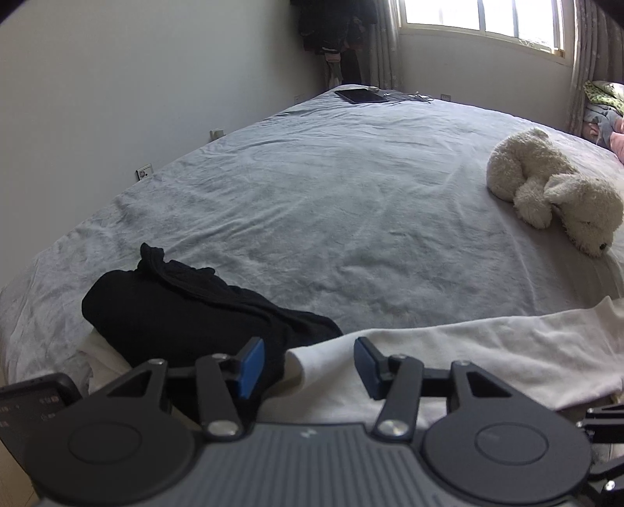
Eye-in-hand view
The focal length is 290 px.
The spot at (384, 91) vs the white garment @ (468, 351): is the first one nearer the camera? No.
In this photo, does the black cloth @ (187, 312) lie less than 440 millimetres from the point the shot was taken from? Yes.
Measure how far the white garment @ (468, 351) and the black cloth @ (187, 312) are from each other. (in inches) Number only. 9.6
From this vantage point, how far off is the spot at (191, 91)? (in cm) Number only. 124.3
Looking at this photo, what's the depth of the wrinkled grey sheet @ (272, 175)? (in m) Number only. 0.541
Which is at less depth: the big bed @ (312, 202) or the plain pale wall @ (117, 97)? big bed
